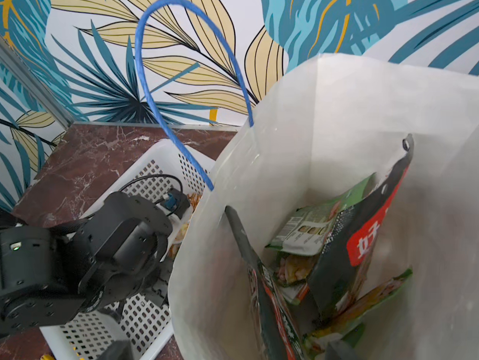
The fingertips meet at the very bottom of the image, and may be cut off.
**Question:** What is the projected distance from the fingertips to the dark packet seen at column 278, row 330 along the approach direction, in cm? Round it. Return JSON.
**Answer:** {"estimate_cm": 6}

